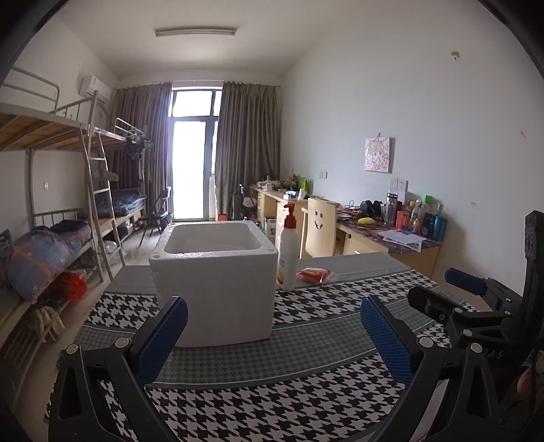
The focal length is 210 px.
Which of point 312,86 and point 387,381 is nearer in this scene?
point 387,381

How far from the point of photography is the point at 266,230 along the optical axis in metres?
2.70

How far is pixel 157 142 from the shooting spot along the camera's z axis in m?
2.96

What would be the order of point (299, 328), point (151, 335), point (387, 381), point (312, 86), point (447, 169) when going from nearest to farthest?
point (151, 335) < point (387, 381) < point (299, 328) < point (447, 169) < point (312, 86)

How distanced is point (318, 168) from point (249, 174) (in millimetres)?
1617

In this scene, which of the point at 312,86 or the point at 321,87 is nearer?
the point at 321,87

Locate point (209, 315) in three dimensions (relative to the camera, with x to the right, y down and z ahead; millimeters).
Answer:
(-89, 109, 270)

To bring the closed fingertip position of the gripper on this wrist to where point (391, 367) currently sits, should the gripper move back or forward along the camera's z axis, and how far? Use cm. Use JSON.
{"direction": "back", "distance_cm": 6.4}

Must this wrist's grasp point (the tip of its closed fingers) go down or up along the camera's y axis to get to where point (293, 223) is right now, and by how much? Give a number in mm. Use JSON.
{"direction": "up", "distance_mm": 65}

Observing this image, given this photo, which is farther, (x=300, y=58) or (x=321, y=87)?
(x=300, y=58)

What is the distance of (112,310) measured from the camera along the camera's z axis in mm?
317

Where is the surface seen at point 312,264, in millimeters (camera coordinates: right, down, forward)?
(117, 82, 623)

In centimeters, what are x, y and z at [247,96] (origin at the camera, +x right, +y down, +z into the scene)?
(-47.9, -259.1, 320.4)

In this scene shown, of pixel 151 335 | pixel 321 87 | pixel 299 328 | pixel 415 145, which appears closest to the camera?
pixel 151 335

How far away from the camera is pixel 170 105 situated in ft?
9.40

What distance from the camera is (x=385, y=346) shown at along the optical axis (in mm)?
76

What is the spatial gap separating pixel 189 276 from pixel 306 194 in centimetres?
208.3

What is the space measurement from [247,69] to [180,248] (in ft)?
13.35

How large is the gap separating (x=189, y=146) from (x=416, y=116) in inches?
139.32

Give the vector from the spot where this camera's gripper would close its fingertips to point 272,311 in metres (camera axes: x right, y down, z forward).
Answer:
(-0.002, 0.076, 0.172)

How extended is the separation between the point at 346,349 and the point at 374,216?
1254 mm

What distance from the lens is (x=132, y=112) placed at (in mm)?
2626

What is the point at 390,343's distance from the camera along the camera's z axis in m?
0.07

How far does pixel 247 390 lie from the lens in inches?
8.69

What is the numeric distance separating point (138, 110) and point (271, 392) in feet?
13.87

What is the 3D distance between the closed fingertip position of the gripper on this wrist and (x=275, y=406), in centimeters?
18.9

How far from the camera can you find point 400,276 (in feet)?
1.82
